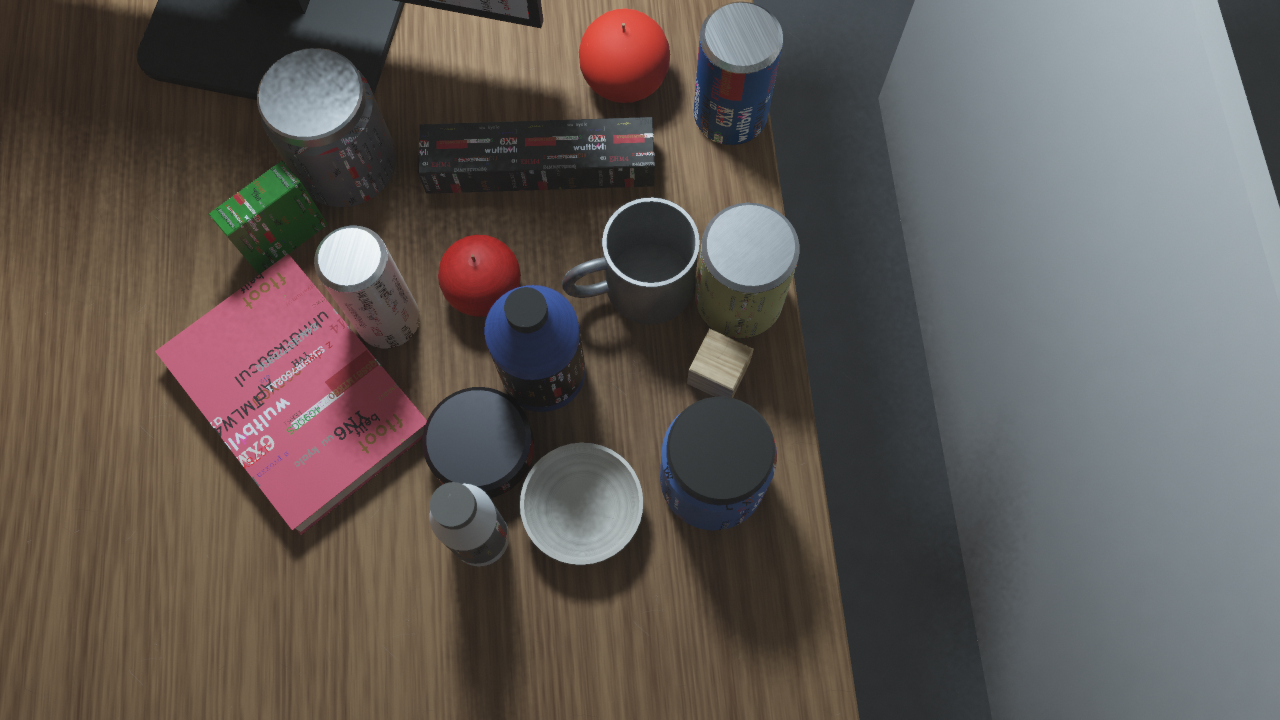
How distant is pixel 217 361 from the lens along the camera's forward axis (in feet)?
2.961

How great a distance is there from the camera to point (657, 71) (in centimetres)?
95.5

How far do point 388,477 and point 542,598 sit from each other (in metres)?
0.158

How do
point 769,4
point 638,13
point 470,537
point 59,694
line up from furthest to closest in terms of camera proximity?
point 769,4, point 638,13, point 59,694, point 470,537

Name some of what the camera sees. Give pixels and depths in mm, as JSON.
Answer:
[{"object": "bottle", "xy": [536, 347], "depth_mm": 802}, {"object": "can", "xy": [479, 440], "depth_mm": 870}]

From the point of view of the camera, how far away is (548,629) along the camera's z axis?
33.83 inches

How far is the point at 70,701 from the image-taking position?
844 mm

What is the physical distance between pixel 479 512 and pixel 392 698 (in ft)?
0.600

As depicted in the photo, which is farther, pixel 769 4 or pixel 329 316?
pixel 769 4

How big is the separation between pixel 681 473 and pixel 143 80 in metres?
0.622

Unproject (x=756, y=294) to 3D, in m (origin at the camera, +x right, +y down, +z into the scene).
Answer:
(0.087, -0.049, 0.835)

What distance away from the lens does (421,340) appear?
0.933 meters

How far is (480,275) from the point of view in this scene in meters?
0.886

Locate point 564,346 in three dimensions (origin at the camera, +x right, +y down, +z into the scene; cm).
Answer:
(-5.5, -1.0, 81.5)

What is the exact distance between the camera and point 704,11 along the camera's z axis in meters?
1.032

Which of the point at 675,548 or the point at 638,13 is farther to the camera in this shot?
the point at 638,13

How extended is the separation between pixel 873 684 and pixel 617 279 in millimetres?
885

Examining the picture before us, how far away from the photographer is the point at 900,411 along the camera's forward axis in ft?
5.371
